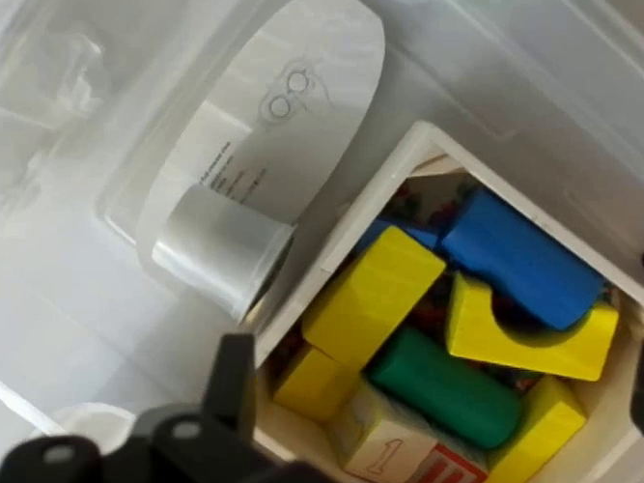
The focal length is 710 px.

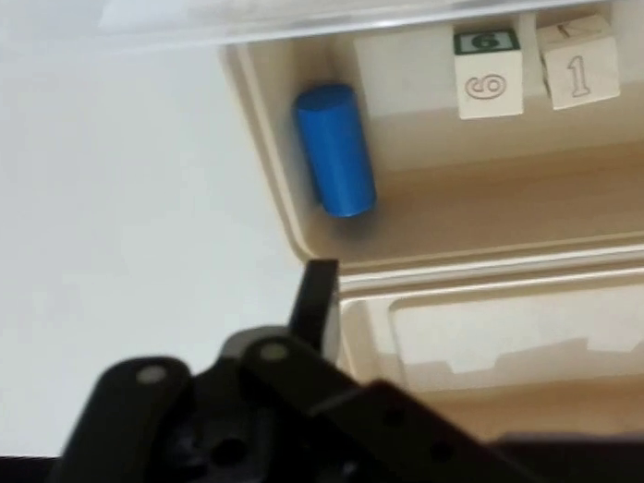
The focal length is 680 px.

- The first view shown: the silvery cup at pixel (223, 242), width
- About 4.7cm
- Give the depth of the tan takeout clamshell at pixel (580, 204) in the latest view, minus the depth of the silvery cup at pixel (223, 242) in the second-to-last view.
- 8.6cm
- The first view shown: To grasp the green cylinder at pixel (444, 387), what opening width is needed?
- About 2.9cm
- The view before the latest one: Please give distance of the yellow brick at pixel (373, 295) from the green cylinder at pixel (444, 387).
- About 4.9cm
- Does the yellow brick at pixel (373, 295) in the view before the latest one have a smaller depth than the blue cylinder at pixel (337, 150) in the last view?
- Yes
